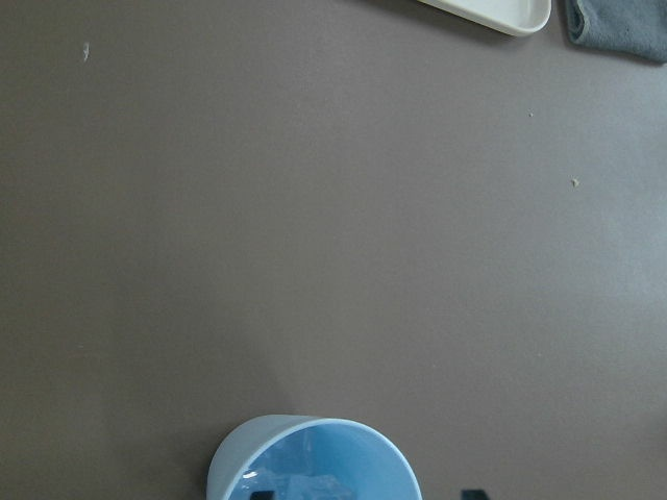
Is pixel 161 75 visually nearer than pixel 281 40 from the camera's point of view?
Yes

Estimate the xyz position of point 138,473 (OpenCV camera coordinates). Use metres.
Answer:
(-0.087, 0.099, 0.216)

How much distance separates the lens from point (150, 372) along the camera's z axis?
8.85 inches

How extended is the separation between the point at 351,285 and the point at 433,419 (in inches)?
3.54

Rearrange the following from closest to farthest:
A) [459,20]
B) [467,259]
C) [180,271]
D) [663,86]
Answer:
[180,271], [467,259], [459,20], [663,86]

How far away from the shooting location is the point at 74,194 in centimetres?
22.5

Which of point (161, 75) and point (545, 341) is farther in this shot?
point (545, 341)

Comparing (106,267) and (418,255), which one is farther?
(418,255)

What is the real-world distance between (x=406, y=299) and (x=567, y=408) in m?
0.14

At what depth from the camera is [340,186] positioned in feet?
0.92

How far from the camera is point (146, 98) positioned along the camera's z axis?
245 mm

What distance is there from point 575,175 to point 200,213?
0.27 meters

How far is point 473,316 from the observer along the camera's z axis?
0.30 m

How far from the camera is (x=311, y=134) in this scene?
0.28 metres

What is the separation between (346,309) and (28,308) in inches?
5.96

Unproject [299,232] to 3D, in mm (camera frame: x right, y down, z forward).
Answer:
(-19, -11, 265)

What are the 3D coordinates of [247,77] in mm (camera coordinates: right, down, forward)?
(-48, -97, 268)

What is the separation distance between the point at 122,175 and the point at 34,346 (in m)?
0.09

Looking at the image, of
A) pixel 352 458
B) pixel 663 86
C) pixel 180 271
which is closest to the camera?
pixel 352 458

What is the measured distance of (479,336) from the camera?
0.30m

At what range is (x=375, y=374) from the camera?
0.880 feet

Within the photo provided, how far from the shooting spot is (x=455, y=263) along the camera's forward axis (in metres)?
0.30
